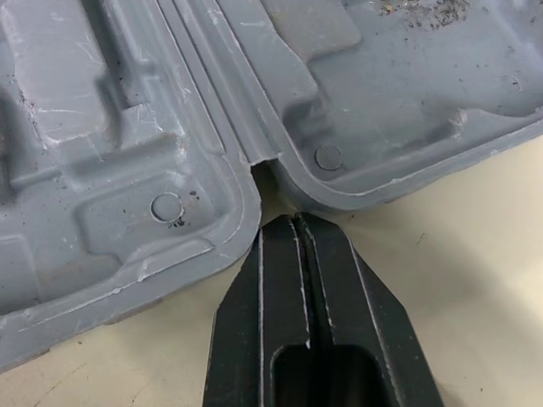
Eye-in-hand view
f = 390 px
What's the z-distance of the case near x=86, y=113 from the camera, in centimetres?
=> Around 9.0 centimetres.
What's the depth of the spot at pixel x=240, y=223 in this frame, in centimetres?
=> Approximately 8.1 centimetres.
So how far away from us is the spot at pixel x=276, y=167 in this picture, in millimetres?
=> It's roughly 91 millimetres from the lens.
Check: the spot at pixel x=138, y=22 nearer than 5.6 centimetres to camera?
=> Nope.
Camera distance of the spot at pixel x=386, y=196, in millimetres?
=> I'd estimate 88 millimetres.
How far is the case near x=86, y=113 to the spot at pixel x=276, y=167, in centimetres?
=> roughly 4.6 centimetres
